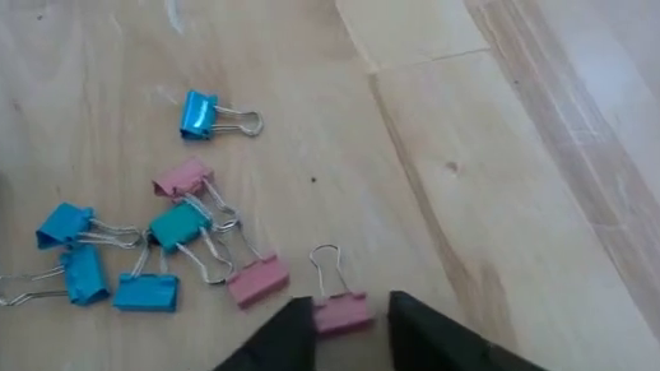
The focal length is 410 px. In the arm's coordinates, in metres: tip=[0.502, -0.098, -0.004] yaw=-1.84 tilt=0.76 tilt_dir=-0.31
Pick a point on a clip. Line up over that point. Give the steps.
Clip: pixel (200, 109)
Spot straight below the gripper: (347, 307)
Error right in the image ≈ -0.045 m
Error up in the image ≈ 0.061 m
Image right, in the arm's axes = (cos(yaw), sin(yaw)) = (cos(-1.84), sin(-1.84)) = (-0.266, -0.964)
Image up, in the arm's axes = (-sin(yaw), cos(yaw)) = (0.964, -0.266)
Move = error right × image right + error up × image up = -0.045 × (-0.266, -0.964) + 0.061 × (0.964, -0.266) = (0.071, 0.027) m
Goal = tip + move = (0.502, -0.098) + (0.071, 0.027) = (0.573, -0.071) m
Distance to move = √(0.071² + 0.027²) = 0.076 m
Lined up before the move (within 0.02 m)? 0.076 ≥ 0.02, so no
